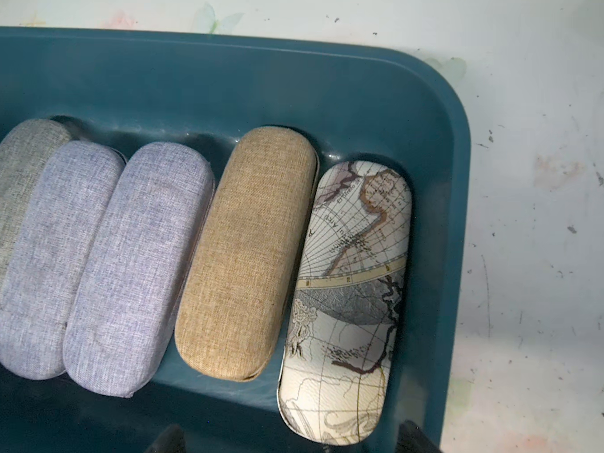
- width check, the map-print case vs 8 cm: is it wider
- No.
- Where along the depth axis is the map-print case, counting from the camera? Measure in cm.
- Around 17.1 cm.
